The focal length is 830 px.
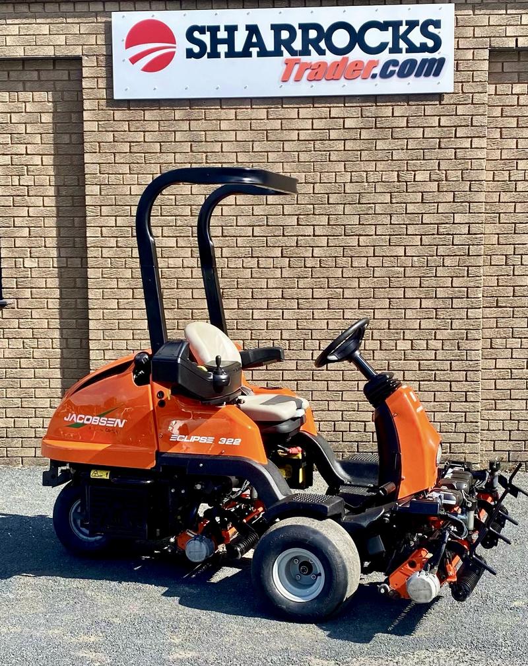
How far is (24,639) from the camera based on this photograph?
163 inches

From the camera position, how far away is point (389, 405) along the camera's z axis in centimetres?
468

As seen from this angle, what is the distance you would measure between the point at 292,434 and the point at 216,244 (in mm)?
2528

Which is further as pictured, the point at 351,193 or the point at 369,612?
the point at 351,193

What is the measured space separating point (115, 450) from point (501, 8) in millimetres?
4817

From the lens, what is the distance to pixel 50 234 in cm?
729

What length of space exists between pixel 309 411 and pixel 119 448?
1286 millimetres

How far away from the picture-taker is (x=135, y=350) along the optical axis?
7.26 m

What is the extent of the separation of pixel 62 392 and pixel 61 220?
1532 mm

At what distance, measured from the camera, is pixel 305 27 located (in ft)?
22.4

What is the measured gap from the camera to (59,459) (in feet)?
16.4

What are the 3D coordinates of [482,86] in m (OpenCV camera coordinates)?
(1.80, -2.03, 6.85)

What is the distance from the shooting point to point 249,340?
23.6 feet

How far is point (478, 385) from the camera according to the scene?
7059mm

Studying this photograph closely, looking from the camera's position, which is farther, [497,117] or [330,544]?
[497,117]

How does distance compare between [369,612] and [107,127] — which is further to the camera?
[107,127]

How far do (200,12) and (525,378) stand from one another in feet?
13.6

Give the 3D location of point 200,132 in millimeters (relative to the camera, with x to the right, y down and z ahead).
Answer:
(-540, -1698, 7016)

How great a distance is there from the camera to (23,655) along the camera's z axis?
3.97 m

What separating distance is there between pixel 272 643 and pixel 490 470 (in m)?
1.68

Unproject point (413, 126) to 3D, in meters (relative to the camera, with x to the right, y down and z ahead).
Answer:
(1.25, -1.72, 6.91)
